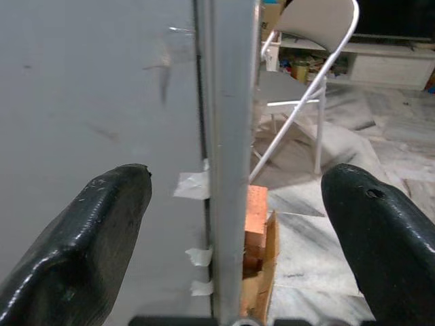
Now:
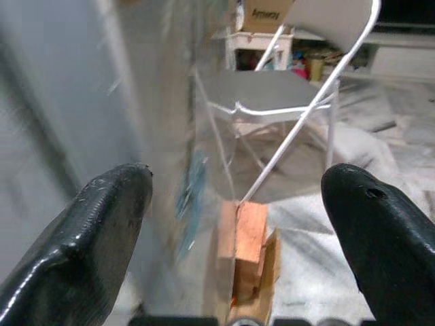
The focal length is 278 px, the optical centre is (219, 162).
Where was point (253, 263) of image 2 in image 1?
[258, 234]
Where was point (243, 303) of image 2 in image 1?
[249, 275]
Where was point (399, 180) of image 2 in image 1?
[381, 171]
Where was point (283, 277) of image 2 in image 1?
[282, 253]
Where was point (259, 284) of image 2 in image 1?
[262, 257]
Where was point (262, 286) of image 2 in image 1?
[265, 260]
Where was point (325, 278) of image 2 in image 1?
[319, 253]
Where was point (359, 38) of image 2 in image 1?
[343, 40]
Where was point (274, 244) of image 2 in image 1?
[273, 224]
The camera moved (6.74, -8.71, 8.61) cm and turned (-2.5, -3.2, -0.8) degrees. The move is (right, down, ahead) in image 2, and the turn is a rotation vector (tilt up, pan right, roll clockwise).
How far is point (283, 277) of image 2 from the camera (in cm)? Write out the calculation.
Same point in image 1: (282, 253)
Lens distortion: small
Corrected for the turn = (282, 253) rotated by (2.5, 3.2, 0.8) degrees = (296, 242)
Parallax in y = 242 - 277 = -35 px
Pixels from centre = 242 - 162 = 80 px
Depth = (focal length × move down - pixels from centre × move ahead) / parallax = (278 × (-8.71) - 80 × 8.61) / (-35) = (-2421.38 - 688.8) / (-35) = -3110.18 / (-35) = 88.9 cm
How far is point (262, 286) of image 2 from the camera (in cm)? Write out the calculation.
Same point in image 1: (265, 260)
Lens distortion: small
Corrected for the turn = (265, 260) rotated by (2.5, 3.2, 0.8) degrees = (279, 248)
Parallax in y = 248 - 286 = -38 px
Pixels from centre = 248 - 162 = 86 px
Depth = (focal length × move down - pixels from centre × move ahead) / parallax = (278 × (-8.71) - 86 × 8.61) / (-38) = (-2421.38 - 740.46) / (-38) = -3161.84 / (-38) = 83.2 cm
